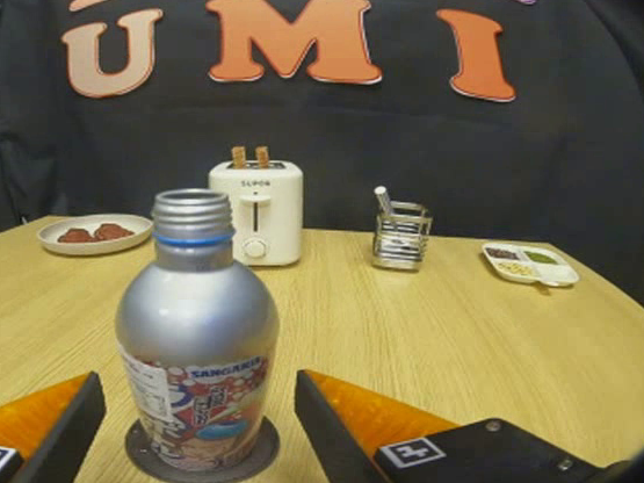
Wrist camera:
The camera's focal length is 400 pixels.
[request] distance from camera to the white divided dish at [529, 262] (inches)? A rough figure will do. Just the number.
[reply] 20
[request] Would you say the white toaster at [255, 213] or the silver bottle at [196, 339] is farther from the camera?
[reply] white toaster
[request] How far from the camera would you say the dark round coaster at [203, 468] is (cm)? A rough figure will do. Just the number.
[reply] 14
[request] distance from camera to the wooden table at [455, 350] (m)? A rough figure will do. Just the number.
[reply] 0.30
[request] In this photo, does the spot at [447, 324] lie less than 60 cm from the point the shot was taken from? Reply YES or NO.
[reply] YES
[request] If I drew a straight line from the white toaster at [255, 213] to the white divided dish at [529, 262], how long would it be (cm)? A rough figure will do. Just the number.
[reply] 40
